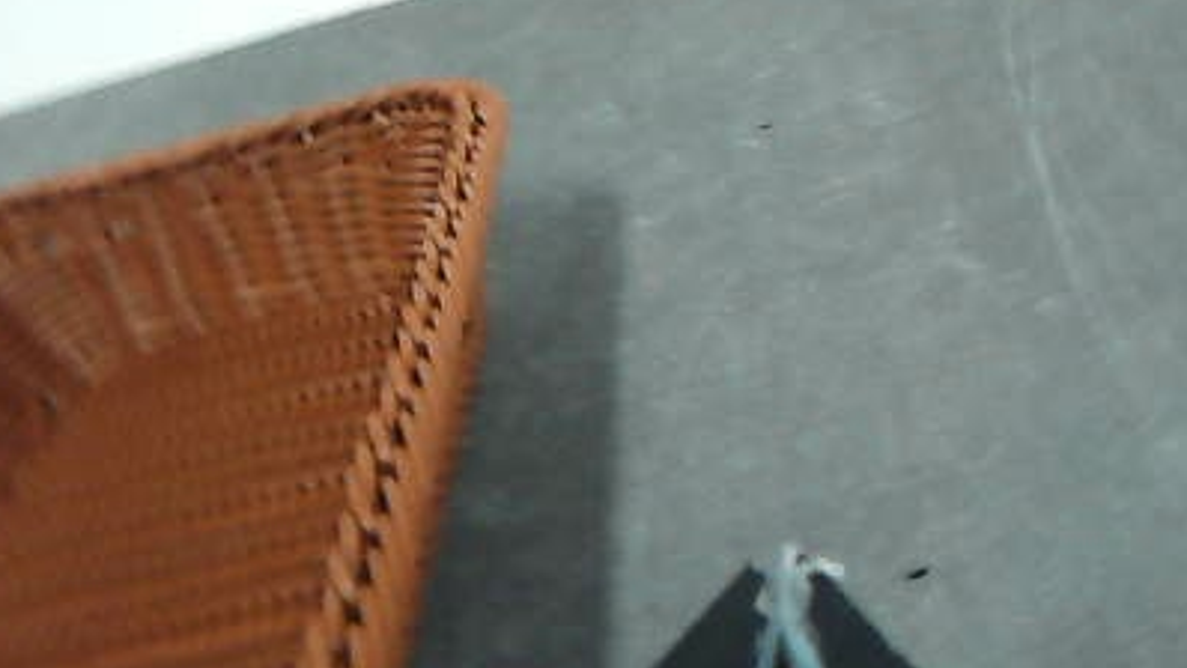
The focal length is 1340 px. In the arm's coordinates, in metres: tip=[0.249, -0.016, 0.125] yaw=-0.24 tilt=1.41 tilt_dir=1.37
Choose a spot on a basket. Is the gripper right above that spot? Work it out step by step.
Basket: at (120, 433)
Spot straight below the gripper: below the picture
Error right in the picture: about -0.224 m
Error up in the picture: about 0.223 m
Picture right, in the arm's axes = (cos(yaw), sin(yaw)) = (cos(-0.24), sin(-0.24)) = (0.971, -0.238)
Picture up, in the arm's axes = (-sin(yaw), cos(yaw)) = (0.238, 0.971)
Move = error right * picture right + error up * picture up = -0.224 * (0.971, -0.238) + 0.223 * (0.238, 0.971) = (-0.164, 0.270) m
Goal = tip + move = (0.249, -0.016) + (-0.164, 0.270) = (0.085, 0.254) m
Distance to move = sqrt((-0.164)^2 + 0.270^2) = 0.316 m
Lined up (within 0.02 m)? 0.316 >= 0.02, so no
